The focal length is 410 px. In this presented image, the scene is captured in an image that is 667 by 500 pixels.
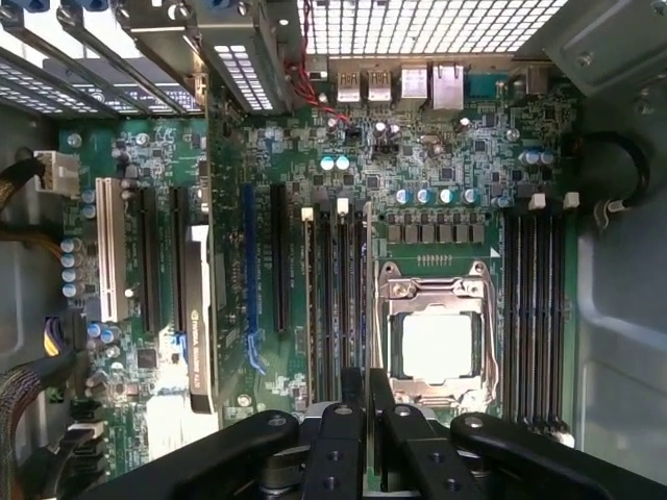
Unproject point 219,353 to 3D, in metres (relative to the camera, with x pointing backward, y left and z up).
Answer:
(-0.189, 0.052, -0.046)

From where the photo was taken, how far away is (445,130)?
0.829 feet

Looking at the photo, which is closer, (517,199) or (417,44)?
(417,44)

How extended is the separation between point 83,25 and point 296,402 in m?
0.221

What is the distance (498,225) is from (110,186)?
0.771ft

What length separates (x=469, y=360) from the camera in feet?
0.835

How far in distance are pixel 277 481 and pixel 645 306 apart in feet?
0.677

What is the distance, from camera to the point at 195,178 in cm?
25.4

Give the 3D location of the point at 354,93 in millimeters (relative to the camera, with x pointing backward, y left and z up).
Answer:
(-235, -13, 93)

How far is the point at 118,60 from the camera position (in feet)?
0.565

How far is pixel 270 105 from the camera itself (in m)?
0.233

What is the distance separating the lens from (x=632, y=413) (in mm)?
214

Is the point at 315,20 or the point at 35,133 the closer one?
the point at 315,20

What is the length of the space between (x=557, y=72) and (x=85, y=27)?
23.7 centimetres

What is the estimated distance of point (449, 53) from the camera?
0.703 feet

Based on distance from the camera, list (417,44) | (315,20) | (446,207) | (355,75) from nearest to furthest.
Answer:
(315,20), (417,44), (355,75), (446,207)

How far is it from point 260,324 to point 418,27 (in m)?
0.185

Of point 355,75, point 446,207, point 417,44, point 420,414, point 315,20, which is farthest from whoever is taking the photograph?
point 446,207

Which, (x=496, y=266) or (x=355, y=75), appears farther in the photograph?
(x=496, y=266)

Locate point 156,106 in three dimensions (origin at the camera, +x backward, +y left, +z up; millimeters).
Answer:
(-235, 101, 85)

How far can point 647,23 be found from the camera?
147mm

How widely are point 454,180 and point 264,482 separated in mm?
209

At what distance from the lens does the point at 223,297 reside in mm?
198
